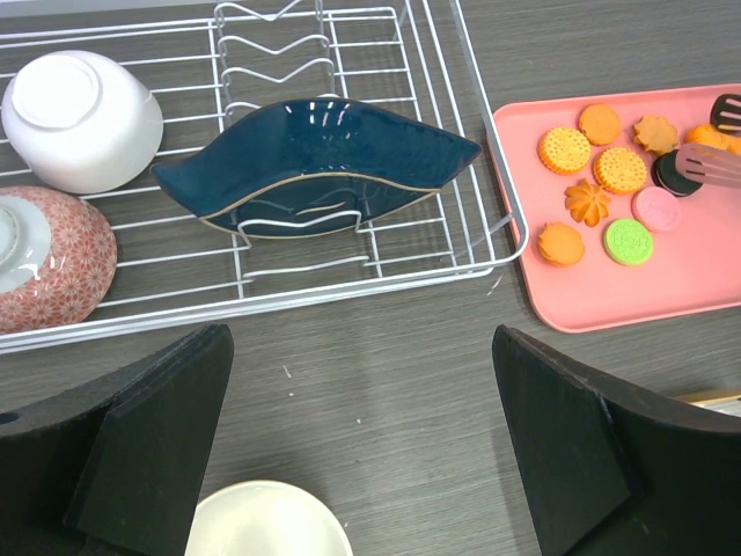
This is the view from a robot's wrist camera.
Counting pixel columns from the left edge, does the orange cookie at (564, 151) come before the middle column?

no

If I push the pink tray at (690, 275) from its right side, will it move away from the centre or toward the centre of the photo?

toward the centre

